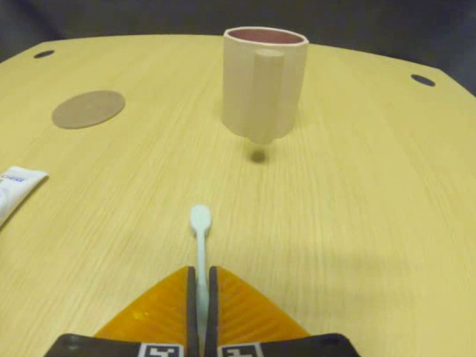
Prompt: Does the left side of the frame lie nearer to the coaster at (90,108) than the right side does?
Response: yes

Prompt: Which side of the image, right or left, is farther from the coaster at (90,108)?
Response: right

